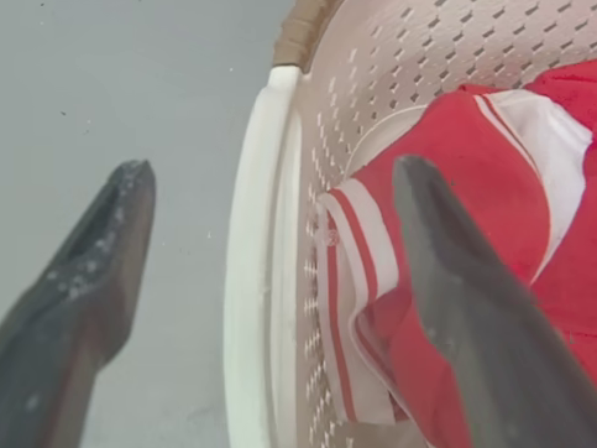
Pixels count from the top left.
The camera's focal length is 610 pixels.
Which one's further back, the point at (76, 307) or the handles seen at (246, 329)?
the handles seen at (246, 329)

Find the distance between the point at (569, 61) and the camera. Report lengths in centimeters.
26.2 cm

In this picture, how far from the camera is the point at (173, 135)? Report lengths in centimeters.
33.8 cm

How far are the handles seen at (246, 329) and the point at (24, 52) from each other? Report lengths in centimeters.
28.3 cm

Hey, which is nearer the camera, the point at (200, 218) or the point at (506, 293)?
the point at (506, 293)

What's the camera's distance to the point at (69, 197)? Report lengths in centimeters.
34.0 cm

